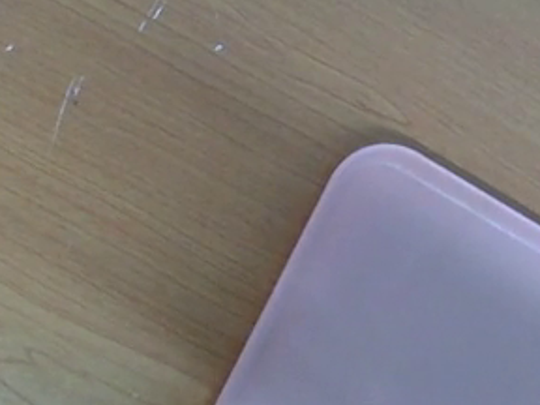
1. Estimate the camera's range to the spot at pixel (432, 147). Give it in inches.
15.7
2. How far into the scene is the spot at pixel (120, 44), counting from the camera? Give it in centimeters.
35.9
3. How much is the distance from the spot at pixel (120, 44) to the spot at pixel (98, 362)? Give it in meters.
0.156
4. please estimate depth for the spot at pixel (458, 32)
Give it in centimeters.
40.9
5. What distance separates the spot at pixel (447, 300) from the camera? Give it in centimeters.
38.8
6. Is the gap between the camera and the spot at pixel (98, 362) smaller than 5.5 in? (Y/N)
N.
